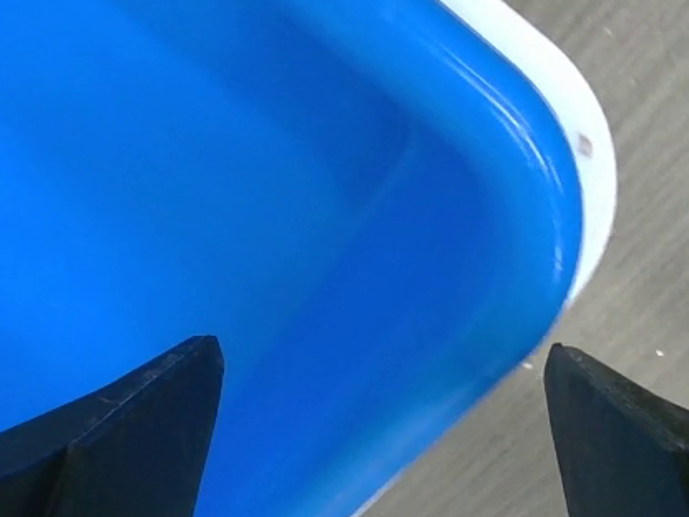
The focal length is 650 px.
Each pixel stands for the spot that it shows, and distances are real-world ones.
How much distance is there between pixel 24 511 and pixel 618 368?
0.302 metres

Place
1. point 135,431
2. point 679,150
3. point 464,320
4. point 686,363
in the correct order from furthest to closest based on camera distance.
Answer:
point 686,363 → point 679,150 → point 464,320 → point 135,431

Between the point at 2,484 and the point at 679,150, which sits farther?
the point at 679,150

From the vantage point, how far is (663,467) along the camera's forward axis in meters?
0.083

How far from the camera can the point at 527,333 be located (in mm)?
137

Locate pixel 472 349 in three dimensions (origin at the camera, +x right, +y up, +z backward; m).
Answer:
(0.028, -0.020, -0.141)

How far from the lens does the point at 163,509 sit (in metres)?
0.113

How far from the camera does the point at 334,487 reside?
0.164 m

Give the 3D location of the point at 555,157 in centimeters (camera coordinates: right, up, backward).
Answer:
(4.0, 1.9, -12.3)

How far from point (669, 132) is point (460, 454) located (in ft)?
0.656

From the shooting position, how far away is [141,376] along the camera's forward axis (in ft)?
0.389

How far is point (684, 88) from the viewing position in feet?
0.852

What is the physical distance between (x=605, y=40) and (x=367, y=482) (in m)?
0.201

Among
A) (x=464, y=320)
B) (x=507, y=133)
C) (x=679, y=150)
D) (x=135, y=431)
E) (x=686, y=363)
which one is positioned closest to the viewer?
(x=135, y=431)

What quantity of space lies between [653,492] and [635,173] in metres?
0.221

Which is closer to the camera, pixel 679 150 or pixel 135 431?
pixel 135 431

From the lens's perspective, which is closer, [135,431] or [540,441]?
[135,431]

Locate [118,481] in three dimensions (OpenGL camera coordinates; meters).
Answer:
(-0.032, -0.032, -0.095)

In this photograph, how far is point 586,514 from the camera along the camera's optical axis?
11.5cm

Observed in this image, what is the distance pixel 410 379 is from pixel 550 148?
6.2cm

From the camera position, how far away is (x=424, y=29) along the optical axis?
0.392 ft

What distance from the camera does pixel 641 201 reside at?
282 mm

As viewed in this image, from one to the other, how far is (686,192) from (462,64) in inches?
7.97
